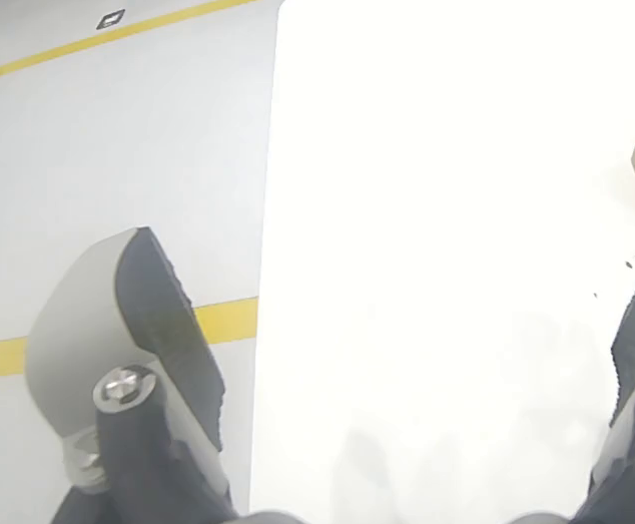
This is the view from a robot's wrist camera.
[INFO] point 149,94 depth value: 1.84 m
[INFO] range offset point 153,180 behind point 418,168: 1.25 m
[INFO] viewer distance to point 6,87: 2.32 m
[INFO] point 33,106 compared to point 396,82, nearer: Point 396,82
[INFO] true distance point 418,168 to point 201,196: 1.20 m
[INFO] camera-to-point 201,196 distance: 1.43 m
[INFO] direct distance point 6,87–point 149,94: 0.92 m
